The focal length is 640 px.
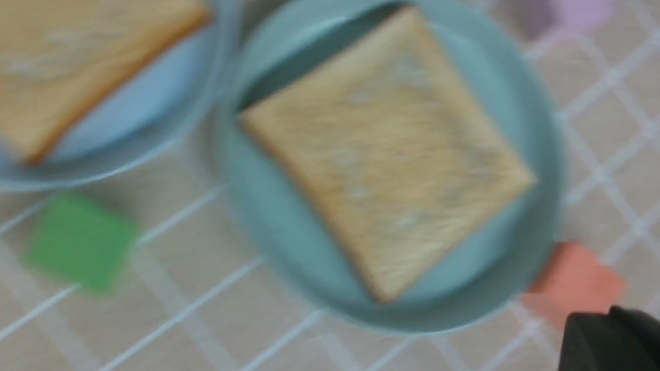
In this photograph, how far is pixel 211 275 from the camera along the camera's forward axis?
31.4cm

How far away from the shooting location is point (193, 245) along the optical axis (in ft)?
1.033

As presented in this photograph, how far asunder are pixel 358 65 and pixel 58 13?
0.141 metres

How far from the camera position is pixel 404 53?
33.7 cm

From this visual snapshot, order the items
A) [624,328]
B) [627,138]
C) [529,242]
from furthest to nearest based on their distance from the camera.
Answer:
[627,138] → [529,242] → [624,328]

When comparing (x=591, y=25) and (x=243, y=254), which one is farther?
(x=591, y=25)

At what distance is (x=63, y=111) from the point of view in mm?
292

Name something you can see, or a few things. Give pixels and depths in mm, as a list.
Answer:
- salmon block [572,283]: 321 mm

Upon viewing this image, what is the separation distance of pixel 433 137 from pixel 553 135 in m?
0.074

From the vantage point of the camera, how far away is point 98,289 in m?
0.271

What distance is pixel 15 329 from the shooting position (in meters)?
0.291

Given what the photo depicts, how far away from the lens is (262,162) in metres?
0.327

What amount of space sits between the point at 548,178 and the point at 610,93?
0.262 ft

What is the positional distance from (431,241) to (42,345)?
0.620 ft

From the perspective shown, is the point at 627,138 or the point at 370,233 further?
the point at 627,138

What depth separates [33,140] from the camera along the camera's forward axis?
28.7cm

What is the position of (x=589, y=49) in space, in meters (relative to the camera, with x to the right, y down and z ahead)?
(0.160, -0.084, 0.390)

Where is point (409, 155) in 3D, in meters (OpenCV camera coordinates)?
(0.041, -0.015, 0.327)
